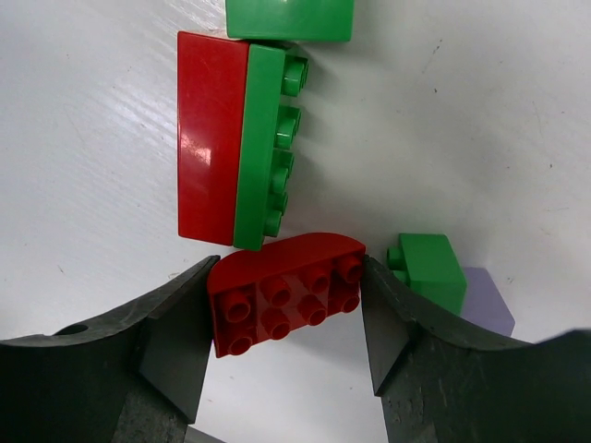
<question>How far back from the lens is the small green brick @ x=427, y=270?</question>
<answer>~12.6 centimeters.</answer>
<question>Which has more distance from the camera: point x=179, y=312 or point x=310, y=162?</question>
<answer>Point x=310, y=162.</answer>
<question>Calculate the distance from the small green brick @ x=427, y=270 to point x=170, y=104.</question>
<answer>~10.9 centimeters.</answer>
<question>Find the distance between point x=292, y=258 and the red curved brick @ x=286, y=294.</question>
<answer>~1.4 centimeters.</answer>
<question>Compute the depth of the red curved brick @ x=286, y=294 in camera coordinates.</question>
<answer>~12.1 centimeters.</answer>
<question>I need to know which of point x=291, y=24 and point x=170, y=104 is farther from the camera.</question>
<answer>Point x=170, y=104.</answer>
<question>Could you tell me how far apart point x=520, y=143 and point x=310, y=162 really are?</question>
<answer>~7.4 centimeters.</answer>
<question>Estimate how far from the lens point x=30, y=83 is.</question>
<answer>~13.2 centimeters.</answer>
